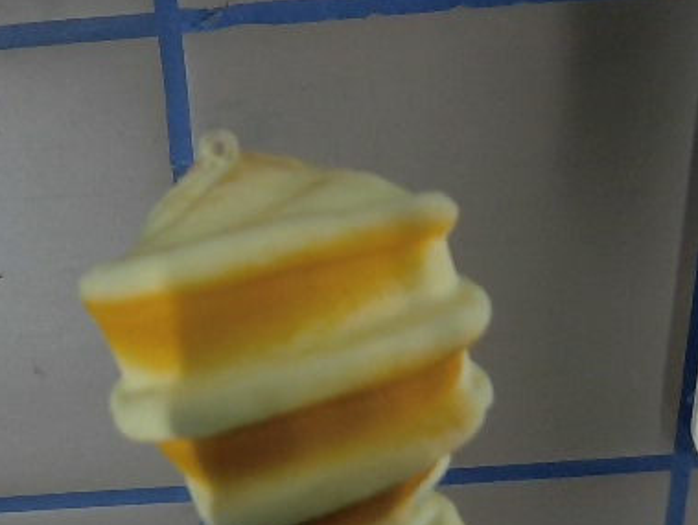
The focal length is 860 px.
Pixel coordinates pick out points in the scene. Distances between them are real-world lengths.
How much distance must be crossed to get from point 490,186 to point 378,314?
277 millimetres

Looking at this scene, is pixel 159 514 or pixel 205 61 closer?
pixel 205 61

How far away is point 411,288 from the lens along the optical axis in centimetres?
12.8

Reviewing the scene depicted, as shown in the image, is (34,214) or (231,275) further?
(34,214)

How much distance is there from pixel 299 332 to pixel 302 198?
2.1 cm

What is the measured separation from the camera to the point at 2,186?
0.37m

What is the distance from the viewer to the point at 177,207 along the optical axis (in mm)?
136

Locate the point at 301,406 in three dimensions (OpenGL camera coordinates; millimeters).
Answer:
(-7, -21, -125)

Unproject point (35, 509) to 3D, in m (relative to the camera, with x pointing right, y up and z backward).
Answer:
(-0.165, -0.131, -0.442)

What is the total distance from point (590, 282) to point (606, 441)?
0.298 feet

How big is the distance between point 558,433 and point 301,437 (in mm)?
346

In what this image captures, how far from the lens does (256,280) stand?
0.12 metres

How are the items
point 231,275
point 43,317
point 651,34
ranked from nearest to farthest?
point 231,275 → point 651,34 → point 43,317

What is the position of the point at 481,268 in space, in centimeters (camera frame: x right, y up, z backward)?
(6.1, -0.2, -40.9)

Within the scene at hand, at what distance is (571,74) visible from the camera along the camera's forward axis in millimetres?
377

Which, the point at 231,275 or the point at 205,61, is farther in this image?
the point at 205,61

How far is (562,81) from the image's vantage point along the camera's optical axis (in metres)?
0.38

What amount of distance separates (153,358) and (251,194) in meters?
0.03

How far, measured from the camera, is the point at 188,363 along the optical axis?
12.6 centimetres

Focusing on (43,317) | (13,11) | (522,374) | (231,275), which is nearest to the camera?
(231,275)

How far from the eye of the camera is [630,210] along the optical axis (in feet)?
1.32

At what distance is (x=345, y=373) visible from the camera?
0.409ft

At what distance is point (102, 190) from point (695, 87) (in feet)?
0.86
